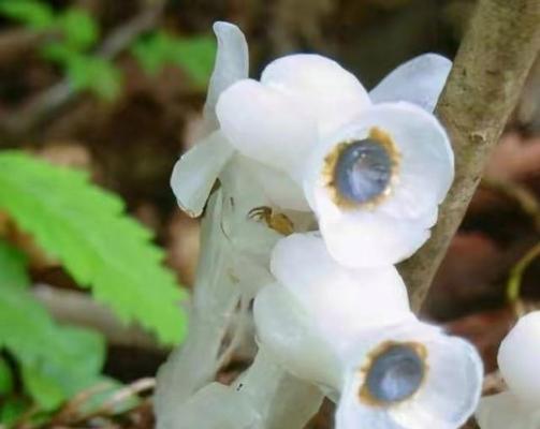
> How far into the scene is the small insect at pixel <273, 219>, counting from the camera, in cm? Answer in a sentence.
In this image, the depth of the small insect at pixel <273, 219> is roughly 18.7 centimetres.
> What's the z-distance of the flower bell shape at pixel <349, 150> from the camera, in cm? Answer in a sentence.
By my estimate, the flower bell shape at pixel <349, 150> is 17.4 centimetres from the camera.
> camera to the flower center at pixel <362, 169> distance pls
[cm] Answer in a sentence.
Measured from the camera, the flower center at pixel <362, 169> is 17.5 centimetres away.
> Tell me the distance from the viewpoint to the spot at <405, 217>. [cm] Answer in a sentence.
Measured from the camera, the spot at <405, 217> is 17.6 centimetres away.
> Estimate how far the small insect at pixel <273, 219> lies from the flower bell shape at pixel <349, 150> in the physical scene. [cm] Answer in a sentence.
From the flower bell shape at pixel <349, 150> to the small insect at pixel <273, 219> it is 1.6 centimetres.
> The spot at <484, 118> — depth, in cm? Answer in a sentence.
In camera coordinates, the spot at <484, 118> has a depth of 19.0 centimetres.
